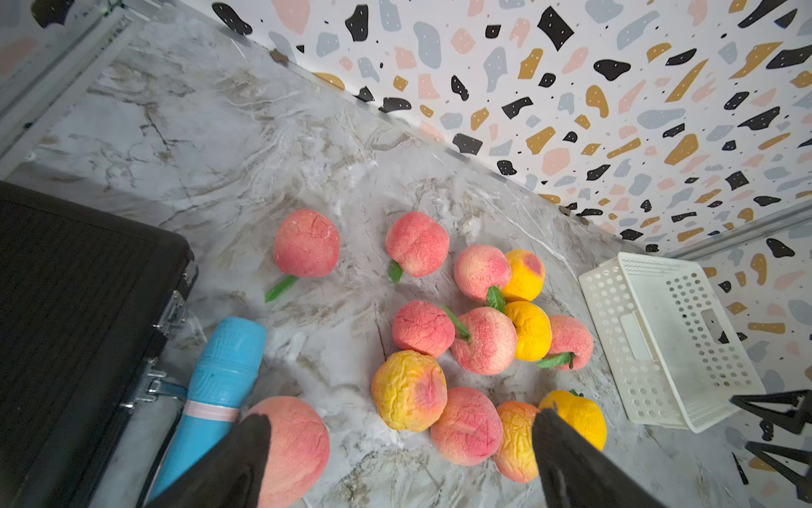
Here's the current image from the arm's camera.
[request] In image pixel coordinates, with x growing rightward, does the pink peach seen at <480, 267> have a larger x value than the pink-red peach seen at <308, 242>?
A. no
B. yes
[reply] B. yes
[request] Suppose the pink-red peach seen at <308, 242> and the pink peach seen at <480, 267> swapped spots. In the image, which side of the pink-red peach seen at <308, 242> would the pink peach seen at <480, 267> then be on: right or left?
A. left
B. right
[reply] A. left
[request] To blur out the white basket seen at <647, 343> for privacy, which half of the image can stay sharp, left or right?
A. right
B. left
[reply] B. left
